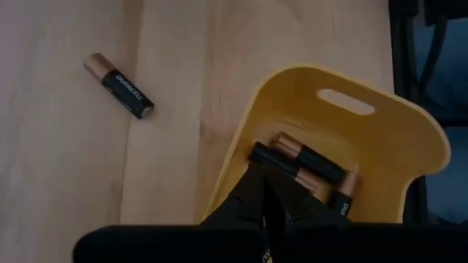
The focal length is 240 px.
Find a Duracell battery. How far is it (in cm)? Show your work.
Pixel: (101, 69)
Edges: (89, 57), (149, 114)
Size in the image = √((149 - 89)² + (114 - 57)²) = 83 px
True size ≈ 5.2 cm
Depth = focal length · true size / size in the image = 240 · 5.2 / 83 = 15.0 cm
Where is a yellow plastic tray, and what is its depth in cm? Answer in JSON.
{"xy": [385, 142], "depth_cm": 14.3}
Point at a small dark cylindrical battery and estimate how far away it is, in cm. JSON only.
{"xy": [340, 201], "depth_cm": 15.5}
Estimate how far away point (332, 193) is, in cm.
16.0
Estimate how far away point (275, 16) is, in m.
0.18
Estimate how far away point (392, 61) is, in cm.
19.1
